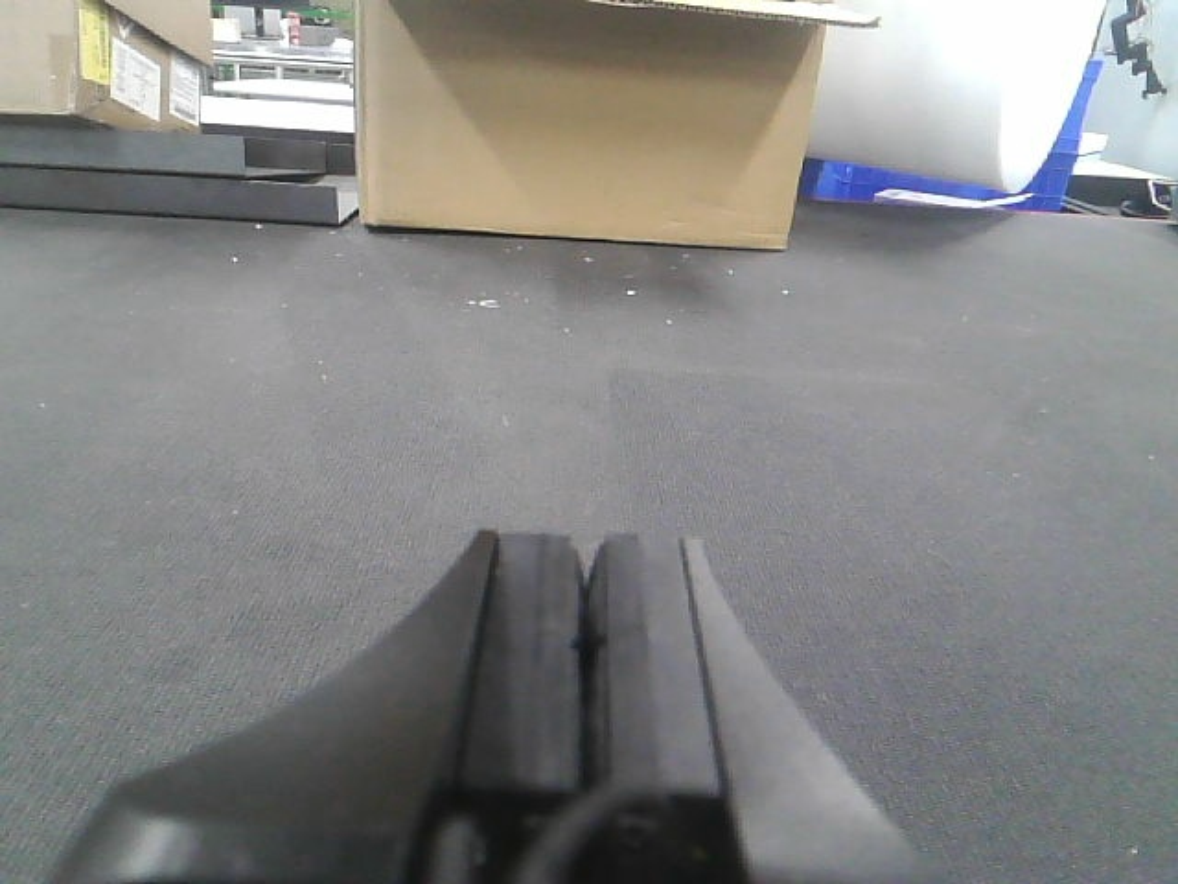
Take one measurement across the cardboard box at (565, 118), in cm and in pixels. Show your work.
True size ≈ 44.7 cm
Opposite edges: (359, 113), (808, 125)
Size in the image = √((808 - 359)² + (125 - 113)²) = 449 px
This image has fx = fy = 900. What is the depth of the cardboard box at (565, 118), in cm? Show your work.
Distance from the camera = focal length × true size / size in the image = 900 × 44.7 / 449 = 89.6 cm
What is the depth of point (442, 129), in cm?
87.7
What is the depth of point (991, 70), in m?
1.00
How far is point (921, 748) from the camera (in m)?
0.30
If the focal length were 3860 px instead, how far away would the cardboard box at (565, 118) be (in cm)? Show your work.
Distance from the camera = focal length × true size / size in the image = 3860 × 44.7 / 449 = 384.3 cm
